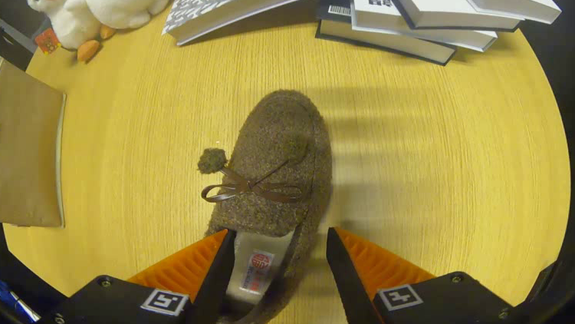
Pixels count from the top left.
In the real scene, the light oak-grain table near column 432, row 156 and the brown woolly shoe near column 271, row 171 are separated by 167 mm, point to point.
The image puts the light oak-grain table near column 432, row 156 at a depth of 227 mm.
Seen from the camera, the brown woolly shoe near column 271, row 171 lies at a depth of 177 mm.
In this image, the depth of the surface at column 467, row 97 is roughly 229 mm.
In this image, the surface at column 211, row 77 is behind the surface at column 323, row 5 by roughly 51 mm.
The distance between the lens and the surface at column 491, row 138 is 218 mm.
